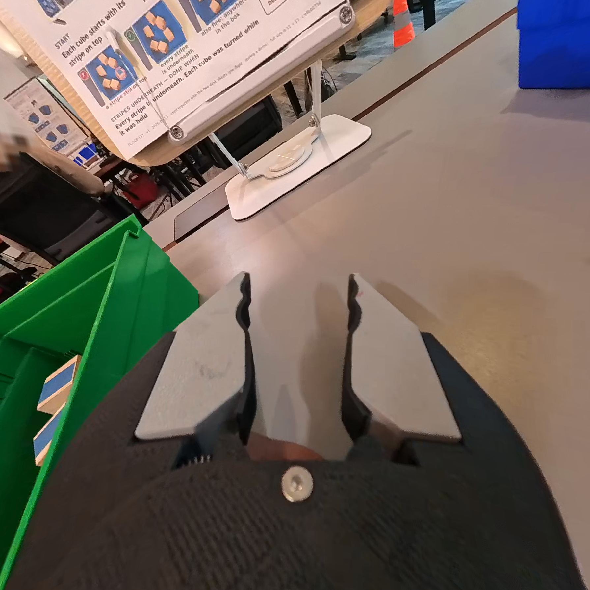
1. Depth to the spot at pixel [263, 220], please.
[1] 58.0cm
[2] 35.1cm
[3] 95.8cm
2
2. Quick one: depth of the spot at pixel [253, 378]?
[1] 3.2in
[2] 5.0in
1
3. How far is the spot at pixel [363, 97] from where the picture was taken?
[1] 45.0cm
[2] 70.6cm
1
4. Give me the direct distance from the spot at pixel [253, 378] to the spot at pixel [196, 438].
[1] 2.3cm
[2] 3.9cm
1
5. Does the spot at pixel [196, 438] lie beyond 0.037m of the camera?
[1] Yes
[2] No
1
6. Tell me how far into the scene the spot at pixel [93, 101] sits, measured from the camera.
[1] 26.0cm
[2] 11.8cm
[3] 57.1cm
1
